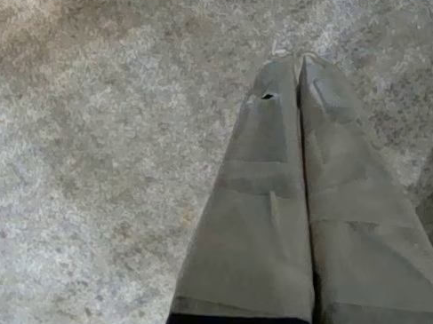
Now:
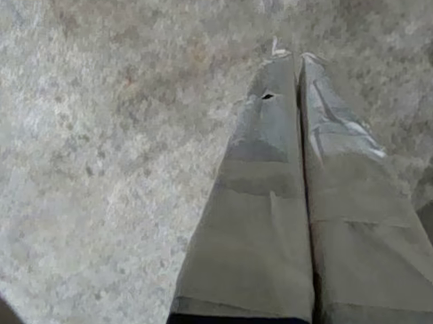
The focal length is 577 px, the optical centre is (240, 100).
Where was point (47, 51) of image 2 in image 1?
[48, 208]
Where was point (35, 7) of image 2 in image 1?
[37, 171]
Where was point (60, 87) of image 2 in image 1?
[61, 240]
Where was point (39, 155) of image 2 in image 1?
[41, 297]
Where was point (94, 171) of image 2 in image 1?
[93, 312]
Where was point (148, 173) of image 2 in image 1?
[142, 314]
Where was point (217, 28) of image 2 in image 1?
[204, 192]
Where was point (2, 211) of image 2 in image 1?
out of view
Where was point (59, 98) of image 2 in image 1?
[59, 249]
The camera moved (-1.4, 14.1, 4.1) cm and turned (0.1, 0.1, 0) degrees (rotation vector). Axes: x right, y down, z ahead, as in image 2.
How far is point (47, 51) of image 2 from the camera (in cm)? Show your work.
Match in image 1: (48, 208)
Lens distortion: small
With the camera's turn undone = (48, 208) rotated by (-0.1, -0.1, 0) degrees = (47, 209)
Shift in y = 209 − 51 = 158 px
Pixels from centre = 209 − 100 = 109 px
Depth = (focal length × move down − pixels from centre × move ahead) ÷ shift = (577 × 14.1 − 109 × 4.1) ÷ 158 = (8135.7 − 446.9) ÷ 158 = 7688.8 ÷ 158 = 48.7 cm
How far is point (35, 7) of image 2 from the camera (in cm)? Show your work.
Match in image 1: (37, 171)
Lens distortion: small
With the camera's turn undone = (37, 171) rotated by (-0.1, -0.1, 0) degrees = (36, 172)
Shift in y = 172 − 7 = 165 px
Pixels from centre = 172 − 100 = 72 px
Depth = (focal length × move down − pixels from centre × move ahead) ÷ shift = (577 × 14.1 − 72 × 4.1) ÷ 165 = (8135.7 − 295.2) ÷ 165 = 7840.5 ÷ 165 = 47.5 cm
